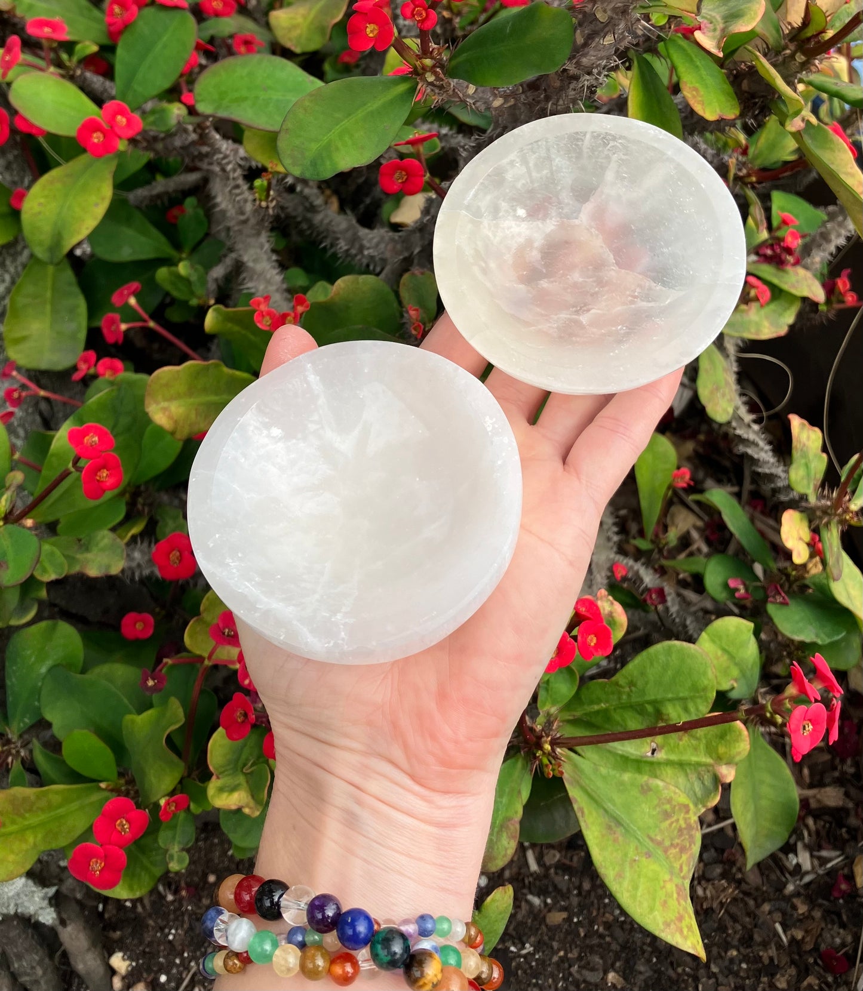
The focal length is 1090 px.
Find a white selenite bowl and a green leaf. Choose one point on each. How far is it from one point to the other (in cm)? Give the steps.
White selenite bowl: at (358, 501), depth ≈ 32.9 cm
Green leaf: at (641, 845), depth ≈ 33.4 cm
Difference across the image ≈ 13.7 cm
Depth difference = 33.4 − 32.9 = 0.5 cm
Distance = √(difference across the image² + depth difference²) = √(13.7² + 0.5²) = 13.7 cm
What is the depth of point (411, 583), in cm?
31.8
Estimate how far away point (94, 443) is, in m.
0.342
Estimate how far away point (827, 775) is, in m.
0.414
